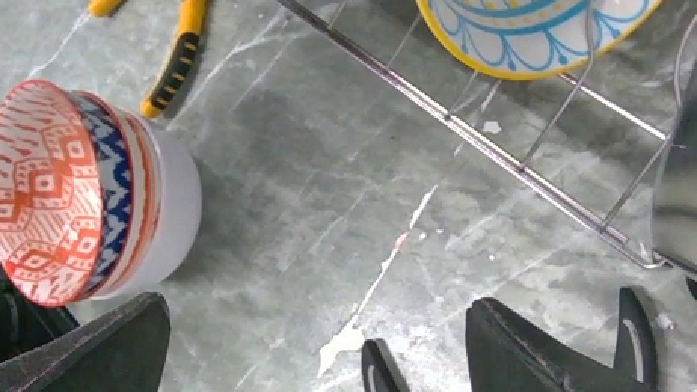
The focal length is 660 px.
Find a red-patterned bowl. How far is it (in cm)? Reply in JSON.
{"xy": [44, 192], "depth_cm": 38.8}
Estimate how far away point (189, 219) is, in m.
0.37
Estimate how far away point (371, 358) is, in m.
0.32
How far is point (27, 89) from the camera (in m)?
0.34
